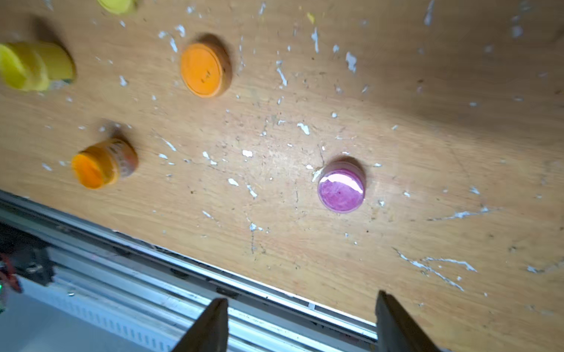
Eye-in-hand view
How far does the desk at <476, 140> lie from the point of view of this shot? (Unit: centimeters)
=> 14.1 centimeters
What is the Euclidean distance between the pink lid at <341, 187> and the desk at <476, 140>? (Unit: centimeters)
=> 8.4 centimeters
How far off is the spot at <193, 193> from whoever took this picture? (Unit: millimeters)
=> 227 millimeters
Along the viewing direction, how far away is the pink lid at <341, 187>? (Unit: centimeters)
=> 16.8 centimeters
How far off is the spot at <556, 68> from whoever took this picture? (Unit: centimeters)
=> 11.7 centimeters
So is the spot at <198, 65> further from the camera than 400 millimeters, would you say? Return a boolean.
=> False
